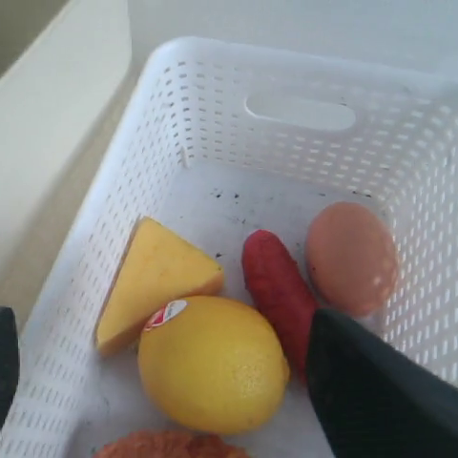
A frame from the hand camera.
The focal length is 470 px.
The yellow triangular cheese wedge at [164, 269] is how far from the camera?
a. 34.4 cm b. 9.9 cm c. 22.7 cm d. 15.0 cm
c.
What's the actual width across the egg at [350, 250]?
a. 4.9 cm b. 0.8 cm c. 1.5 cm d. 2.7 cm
a.
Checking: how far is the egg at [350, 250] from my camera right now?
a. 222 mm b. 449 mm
a.
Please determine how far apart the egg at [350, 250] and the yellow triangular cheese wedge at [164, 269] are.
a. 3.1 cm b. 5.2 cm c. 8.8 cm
c.
